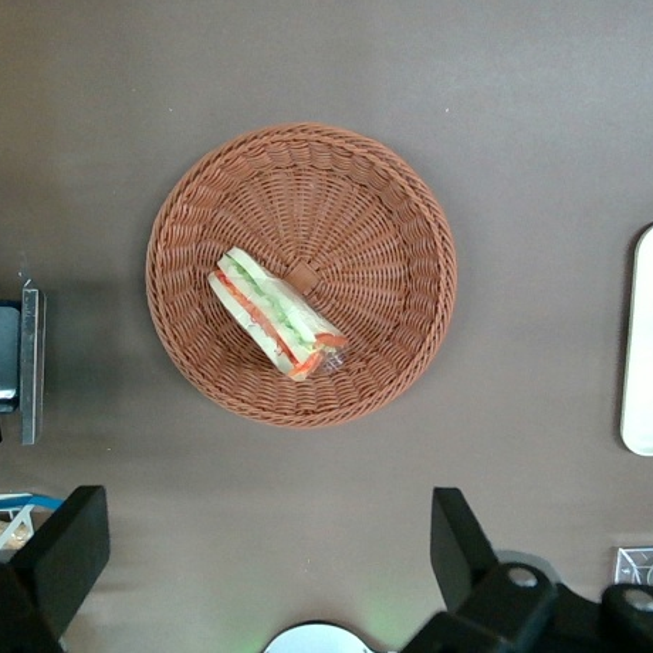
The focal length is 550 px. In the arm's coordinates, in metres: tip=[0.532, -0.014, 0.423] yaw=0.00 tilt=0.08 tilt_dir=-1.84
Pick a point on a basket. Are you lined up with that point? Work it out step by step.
Basket: pixel (376, 213)
Spot straight below the gripper: (308, 274)
Error right in the image ≈ 0.068 m
Error up in the image ≈ 0.060 m
Image right, in the arm's axes = (cos(yaw), sin(yaw)) = (cos(0.00), sin(0.00)) = (1.000, 0.000)
Image up, in the arm's axes = (-sin(yaw), cos(yaw)) = (0.000, 1.000)
Move = error right × image right + error up × image up = 0.068 × (1.000, 0.000) + 0.060 × (0.000, 1.000) = (0.068, 0.060) m
Goal = tip + move = (0.532, -0.014) + (0.068, 0.060) = (0.600, 0.046) m
Distance to move = √(0.068² + 0.060²) = 0.091 m
Lined up (within 0.02 m)? 0.091 ≥ 0.02, so no
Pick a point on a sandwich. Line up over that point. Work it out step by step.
Sandwich: pixel (274, 315)
Spot straight below the gripper: (308, 274)
Error right in the image ≈ -0.029 m
Error up in the image ≈ -0.026 m
Image right, in the arm's axes = (cos(yaw), sin(yaw)) = (cos(0.00), sin(0.00)) = (1.000, 0.000)
Image up, in the arm's axes = (-sin(yaw), cos(yaw)) = (0.000, 1.000)
Move = error right × image right + error up × image up = -0.029 × (1.000, 0.000) + (-0.026) × (0.000, 1.000) = (-0.029, -0.026) m
Goal = tip + move = (0.532, -0.014) + (-0.029, -0.026) = (0.503, -0.040) m
Distance to move = √((-0.029)² + (-0.026)²) = 0.039 m
Lined up already (within 0.02 m)? 0.039 ≥ 0.02, so no
